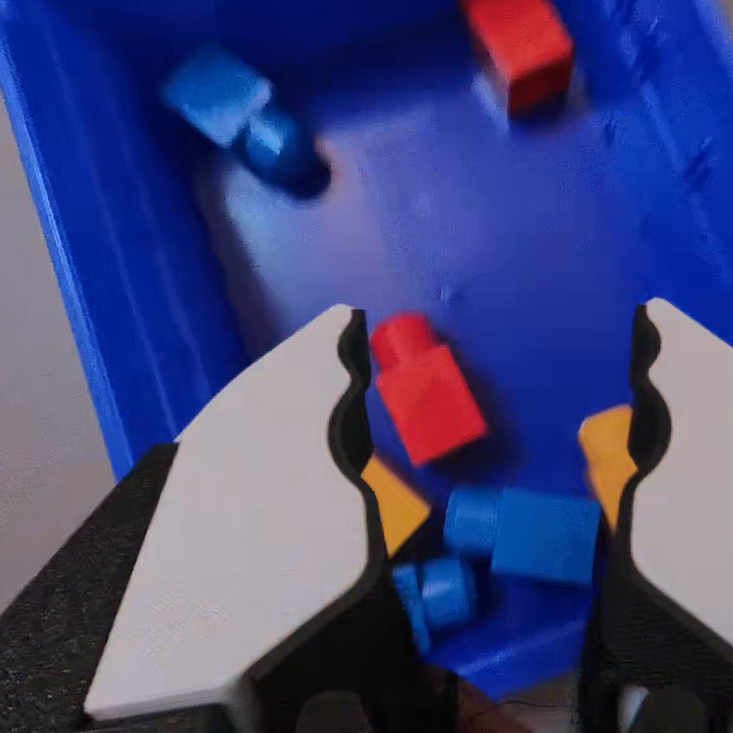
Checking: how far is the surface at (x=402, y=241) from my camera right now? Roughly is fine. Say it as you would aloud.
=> twenty-nine centimetres
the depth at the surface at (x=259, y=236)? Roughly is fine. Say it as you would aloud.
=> thirty-one centimetres
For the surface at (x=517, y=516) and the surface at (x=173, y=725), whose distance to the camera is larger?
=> the surface at (x=517, y=516)
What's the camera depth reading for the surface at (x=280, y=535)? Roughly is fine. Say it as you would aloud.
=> eight centimetres
